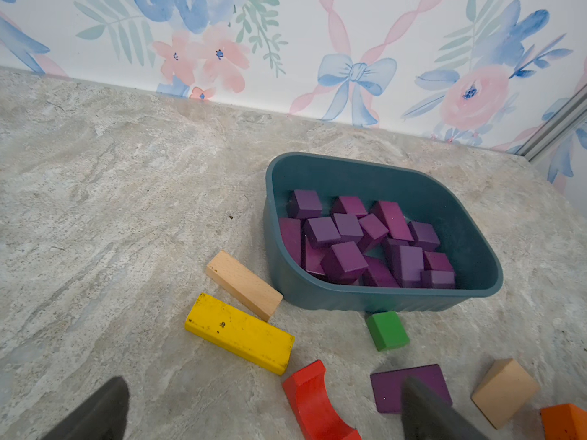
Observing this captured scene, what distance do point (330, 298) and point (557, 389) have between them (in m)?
0.277

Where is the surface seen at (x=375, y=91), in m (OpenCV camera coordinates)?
(0.147, -0.222, 0.544)

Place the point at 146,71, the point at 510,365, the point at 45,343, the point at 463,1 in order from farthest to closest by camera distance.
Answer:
1. the point at 463,1
2. the point at 146,71
3. the point at 510,365
4. the point at 45,343

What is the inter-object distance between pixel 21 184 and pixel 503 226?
0.648m

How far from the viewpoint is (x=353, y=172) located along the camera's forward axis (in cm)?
35.4

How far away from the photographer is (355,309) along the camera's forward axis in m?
0.282

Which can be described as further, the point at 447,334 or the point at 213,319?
the point at 447,334

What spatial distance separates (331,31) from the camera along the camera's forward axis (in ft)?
1.485

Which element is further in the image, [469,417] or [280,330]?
[469,417]

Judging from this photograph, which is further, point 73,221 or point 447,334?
point 447,334

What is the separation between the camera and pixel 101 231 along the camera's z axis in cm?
25.7

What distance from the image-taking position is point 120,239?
258 millimetres

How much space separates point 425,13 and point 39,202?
57.6 centimetres

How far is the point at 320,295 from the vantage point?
23.7 cm

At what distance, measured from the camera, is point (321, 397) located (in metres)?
0.222

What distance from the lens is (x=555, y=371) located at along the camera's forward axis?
335mm

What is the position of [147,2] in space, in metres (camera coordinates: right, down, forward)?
(-0.199, -0.276, 0.369)

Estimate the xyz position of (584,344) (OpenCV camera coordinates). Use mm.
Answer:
(350, 142, 377)

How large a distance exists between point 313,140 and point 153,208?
279 mm

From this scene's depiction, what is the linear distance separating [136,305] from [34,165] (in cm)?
19.4

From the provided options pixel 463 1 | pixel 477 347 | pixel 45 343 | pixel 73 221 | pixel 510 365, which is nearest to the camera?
pixel 45 343

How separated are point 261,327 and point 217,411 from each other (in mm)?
66

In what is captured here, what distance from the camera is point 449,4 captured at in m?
0.468
